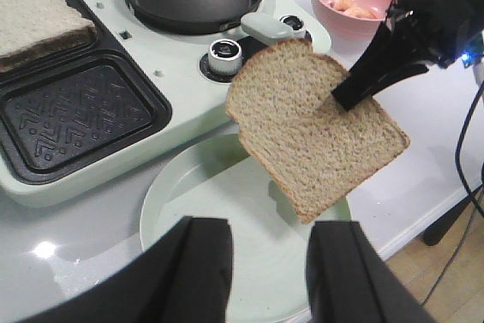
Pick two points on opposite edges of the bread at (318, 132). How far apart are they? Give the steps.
Physical size ~ 13.4 cm
Endpoints: (257, 53), (358, 183)
Size in the image = sqrt((358 - 257)**2 + (183 - 53)**2) = 165 px
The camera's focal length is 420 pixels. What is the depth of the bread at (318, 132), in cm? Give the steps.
Distance = focal length * physical size / size in the image = 420 * 13.4 / 165 = 34.1 cm
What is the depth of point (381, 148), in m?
0.325
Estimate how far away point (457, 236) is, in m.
1.292
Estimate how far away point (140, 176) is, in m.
0.404
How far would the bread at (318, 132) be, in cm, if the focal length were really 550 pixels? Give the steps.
Distance = focal length * physical size / size in the image = 550 * 13.4 / 165 = 44.7 cm
